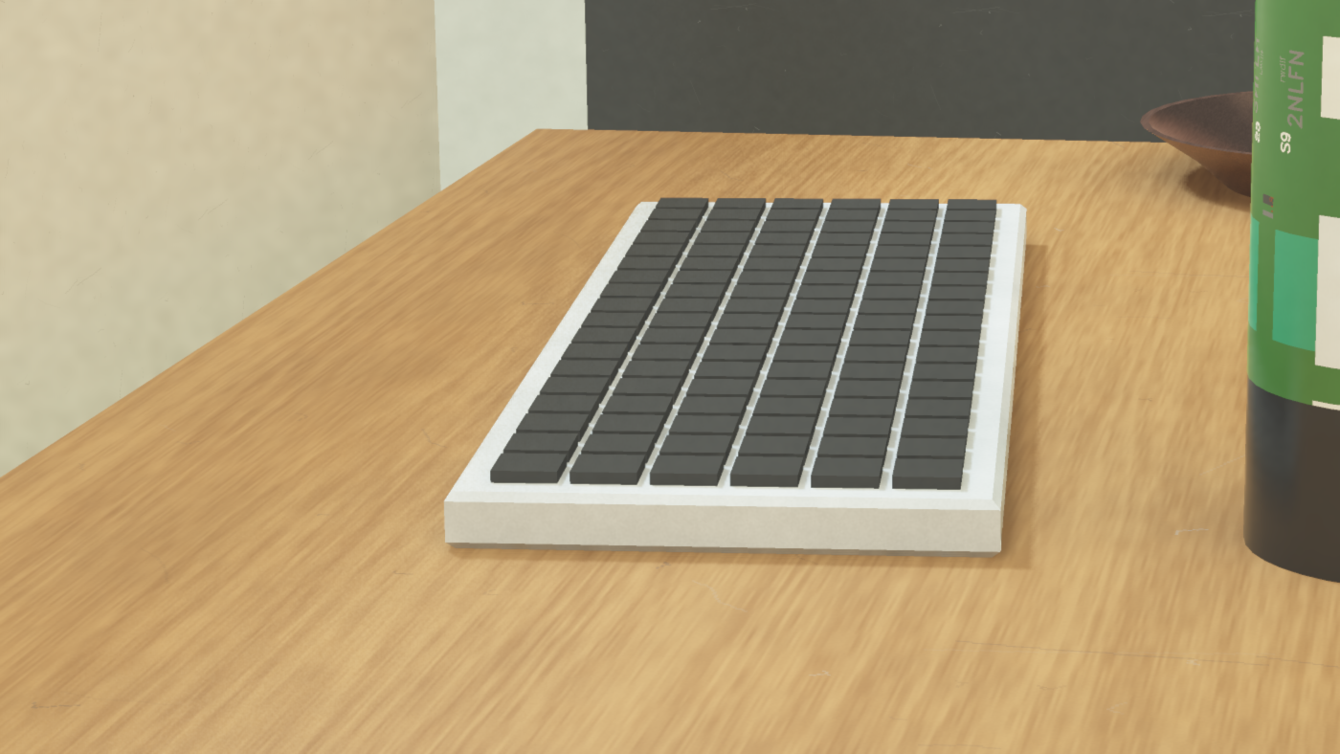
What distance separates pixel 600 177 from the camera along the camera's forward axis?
127.0 cm

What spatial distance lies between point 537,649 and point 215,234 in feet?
1.461

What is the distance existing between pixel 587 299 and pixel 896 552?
0.231m

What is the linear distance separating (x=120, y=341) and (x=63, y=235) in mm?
57

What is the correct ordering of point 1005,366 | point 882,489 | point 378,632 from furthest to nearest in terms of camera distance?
point 1005,366 > point 882,489 > point 378,632

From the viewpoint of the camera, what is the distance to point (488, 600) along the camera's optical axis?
771 millimetres

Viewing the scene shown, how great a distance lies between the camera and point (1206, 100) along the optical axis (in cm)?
128.1

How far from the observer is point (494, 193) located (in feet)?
4.075

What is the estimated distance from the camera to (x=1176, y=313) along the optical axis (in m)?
1.037

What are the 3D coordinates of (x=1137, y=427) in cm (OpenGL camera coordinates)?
(12.3, -1.3, -90.8)

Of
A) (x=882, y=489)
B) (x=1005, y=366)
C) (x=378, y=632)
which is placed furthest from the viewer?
(x=1005, y=366)

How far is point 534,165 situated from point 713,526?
51.3 centimetres

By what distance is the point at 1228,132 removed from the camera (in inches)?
49.98

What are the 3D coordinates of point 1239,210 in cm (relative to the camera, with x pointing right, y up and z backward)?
(19.7, 5.7, -118.8)

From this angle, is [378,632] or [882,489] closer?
[378,632]

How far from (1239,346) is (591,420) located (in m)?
0.224

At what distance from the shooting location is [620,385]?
892mm

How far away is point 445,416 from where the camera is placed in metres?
0.931

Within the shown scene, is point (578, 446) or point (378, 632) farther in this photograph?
point (578, 446)

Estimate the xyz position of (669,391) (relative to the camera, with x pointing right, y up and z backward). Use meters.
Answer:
(0.000, -0.004, -0.884)

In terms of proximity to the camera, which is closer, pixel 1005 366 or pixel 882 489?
pixel 882 489

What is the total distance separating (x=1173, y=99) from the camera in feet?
4.731

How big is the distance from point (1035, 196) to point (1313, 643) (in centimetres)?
50.2
